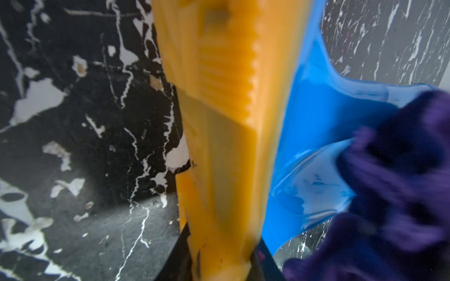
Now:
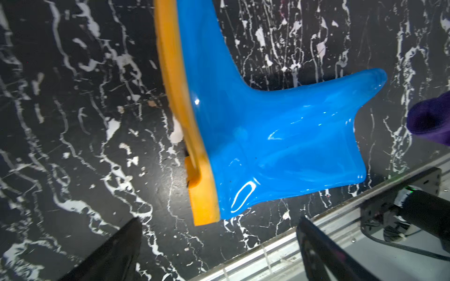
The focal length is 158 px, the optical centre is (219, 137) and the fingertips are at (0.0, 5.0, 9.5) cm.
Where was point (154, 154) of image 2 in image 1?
[124, 181]
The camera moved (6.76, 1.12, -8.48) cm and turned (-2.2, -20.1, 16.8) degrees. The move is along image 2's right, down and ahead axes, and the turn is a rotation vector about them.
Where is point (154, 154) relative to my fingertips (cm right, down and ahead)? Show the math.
Same point in image 1: (124, 181)
Lens distortion: small
With the camera's turn undone = (124, 181) rotated by (2.2, 20.1, -16.8) degrees = (202, 185)
Shift in x = 202 - 154 = 48 px
Pixels from centre = 202 - 219 = -17 px
Depth = (focal length × move right - pixels from centre × move ahead) / shift = (158 × 6.76 - (-17) × (-8.48)) / 48 = (1068.08 - 144.16) / 48 = 923.92 / 48 = 19.2 cm
Right of the camera ≈ -8.1 cm
Down from the camera ≈ 2.0 cm
From the fingertips = (right, down, depth) - fingertips = (-8.1, 2.0, 19.2) - (0.0, 5.0, 9.5) = (-8.1, -3.0, 9.7) cm
Is that point where the fingertips would close? no
